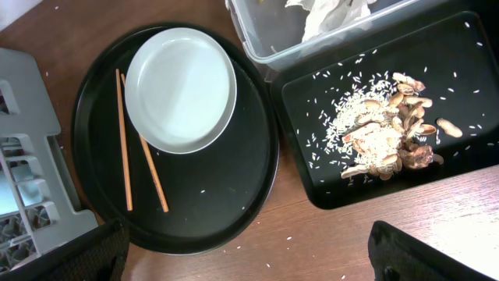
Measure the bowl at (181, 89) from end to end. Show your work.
Real size ≈ 18.7 cm
Edge pixels: (180, 28), (180, 153)
Size in pixels = 153 − 28 = 125 px
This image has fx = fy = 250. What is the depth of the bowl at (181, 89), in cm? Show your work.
Distance = focal length × real size / size in pixels = 250 × 18.7 / 125 = 37.4 cm
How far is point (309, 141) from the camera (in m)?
0.36
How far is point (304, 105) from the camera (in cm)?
36.0
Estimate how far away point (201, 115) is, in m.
0.40
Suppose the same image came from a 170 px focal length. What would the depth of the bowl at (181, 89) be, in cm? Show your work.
Distance = focal length × real size / size in pixels = 170 × 18.7 / 125 = 25.4 cm
